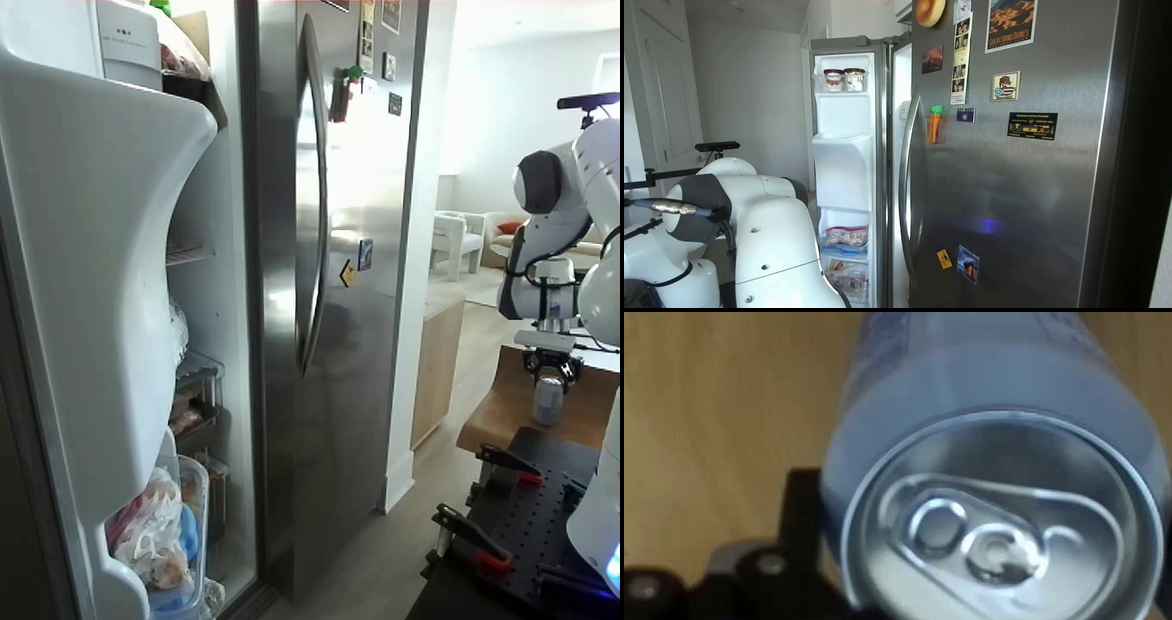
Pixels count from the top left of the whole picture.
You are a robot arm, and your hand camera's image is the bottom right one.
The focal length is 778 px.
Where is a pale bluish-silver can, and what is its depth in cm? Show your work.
Position in the image: (995, 368)
Opposite edges: (835, 427), (1167, 517)
Span in pixels = sqrt((1167 - 835)^2 + (517 - 427)^2) = 344 px
Physical span ≈ 6.3 cm
Depth = focal length * physical span / span in pixels = 778 * 6.3 / 344 = 14.2 cm
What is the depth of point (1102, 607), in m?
0.151
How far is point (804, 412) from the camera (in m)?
0.261
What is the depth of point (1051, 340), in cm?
15.4
